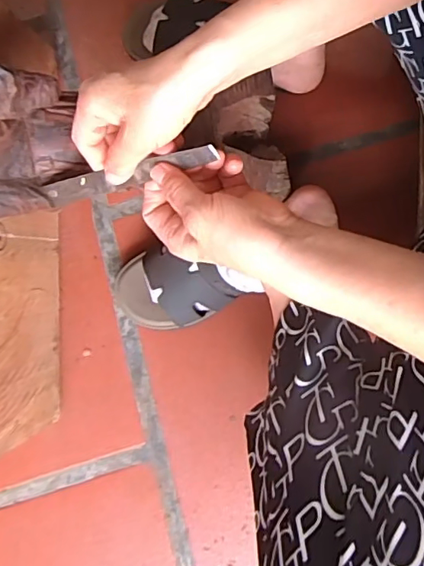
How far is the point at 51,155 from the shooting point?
39.2 centimetres

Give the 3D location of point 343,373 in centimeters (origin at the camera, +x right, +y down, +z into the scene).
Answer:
(10.5, 6.1, 41.3)

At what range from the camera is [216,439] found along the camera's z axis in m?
0.606

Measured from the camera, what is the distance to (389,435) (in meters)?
0.365

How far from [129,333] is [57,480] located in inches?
6.38

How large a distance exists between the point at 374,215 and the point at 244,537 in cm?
36.4

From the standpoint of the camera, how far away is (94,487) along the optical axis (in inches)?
24.41

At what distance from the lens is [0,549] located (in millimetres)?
629

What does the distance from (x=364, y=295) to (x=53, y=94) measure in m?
0.274

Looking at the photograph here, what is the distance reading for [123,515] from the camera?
2.032 feet

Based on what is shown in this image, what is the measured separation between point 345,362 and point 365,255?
0.120 metres

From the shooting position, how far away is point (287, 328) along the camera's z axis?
44.5cm

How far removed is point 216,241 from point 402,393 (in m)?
0.169

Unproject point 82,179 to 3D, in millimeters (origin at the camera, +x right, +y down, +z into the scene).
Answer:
(-96, -85, 389)

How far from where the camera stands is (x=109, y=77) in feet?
1.040

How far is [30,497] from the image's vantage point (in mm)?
625

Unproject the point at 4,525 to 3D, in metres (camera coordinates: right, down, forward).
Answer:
(-0.205, 0.226, 0.626)

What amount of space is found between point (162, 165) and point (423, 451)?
257mm
